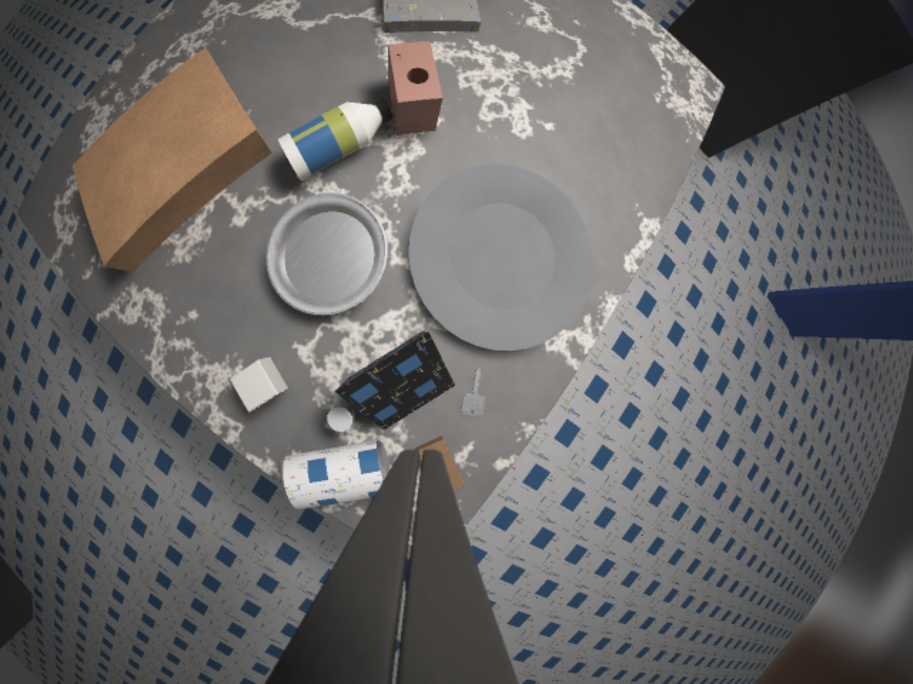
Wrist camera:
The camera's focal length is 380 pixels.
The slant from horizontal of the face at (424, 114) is 90 degrees.
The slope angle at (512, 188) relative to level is 14 degrees.
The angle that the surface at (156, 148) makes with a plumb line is 90 degrees.
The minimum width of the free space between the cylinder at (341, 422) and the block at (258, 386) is 6cm.
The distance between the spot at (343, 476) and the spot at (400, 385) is 12cm.
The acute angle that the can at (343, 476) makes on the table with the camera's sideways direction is 11 degrees.
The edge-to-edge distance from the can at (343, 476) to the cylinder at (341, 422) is 2cm.
